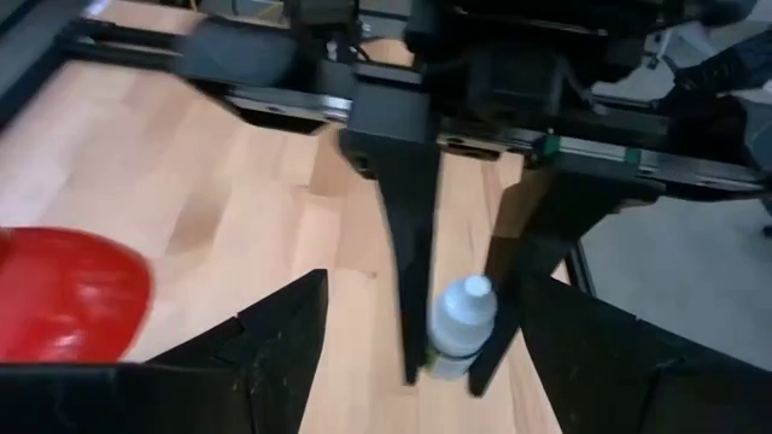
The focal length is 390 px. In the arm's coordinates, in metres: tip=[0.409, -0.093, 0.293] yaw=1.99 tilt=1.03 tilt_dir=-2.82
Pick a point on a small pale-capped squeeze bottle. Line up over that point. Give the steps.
Small pale-capped squeeze bottle: at (462, 326)
Where the gripper would land: (416, 310)
Error right in the picture ≈ 0.006 m
Error up in the picture ≈ -0.015 m
Picture right, in the arm's axes = (cos(yaw), sin(yaw)) = (cos(1.99), sin(1.99)) = (-0.407, 0.913)
Picture up, in the arm's axes = (-sin(yaw), cos(yaw)) = (-0.913, -0.407)
Move = error right × picture right + error up × picture up = 0.006 × (-0.407, 0.913) + (-0.015) × (-0.913, -0.407) = (0.011, 0.012) m
Target = tip + move = (0.409, -0.093) + (0.011, 0.012) = (0.420, -0.081) m
Length of the move = √(0.011² + 0.012²) = 0.016 m
Lined up before the move (within 0.02 m)? 0.016 < 0.02, so yes
